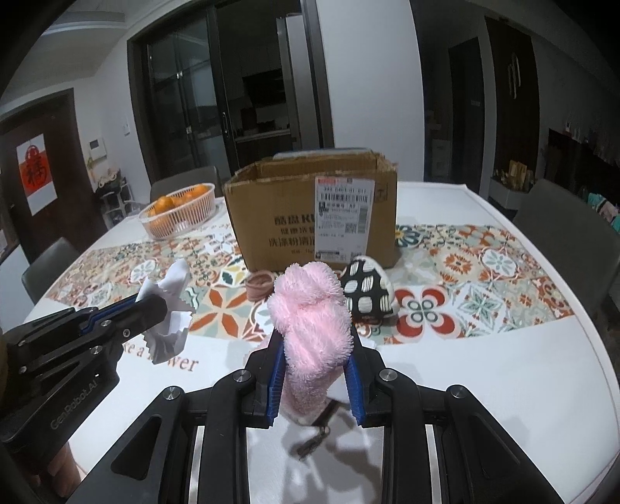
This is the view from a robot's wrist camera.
Depth to the point at (374, 207), please. Answer in cm.
It's roughly 29.2 centimetres from the lens.

farther from camera: the point at (326, 134) than the point at (160, 284)? Write 1 for yes and 0 for no.
1

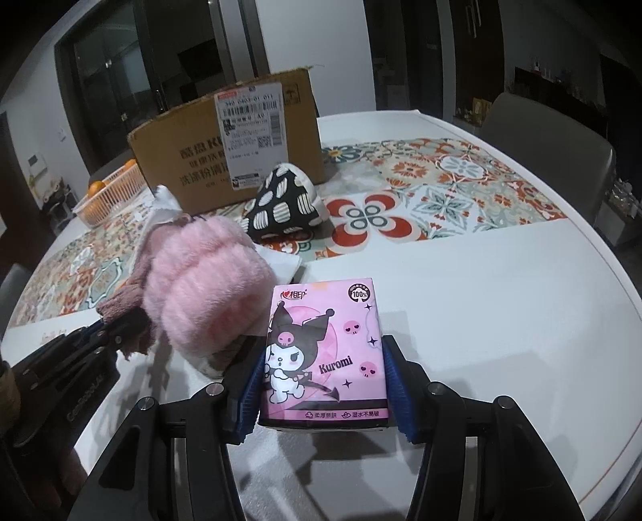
Depth to the point at (125, 206), please. Answer in cm.
It's roughly 43.8 centimetres from the lens.

farther from camera: the point at (202, 364) than the point at (384, 417)? Write 1 for yes and 0 for no.
1

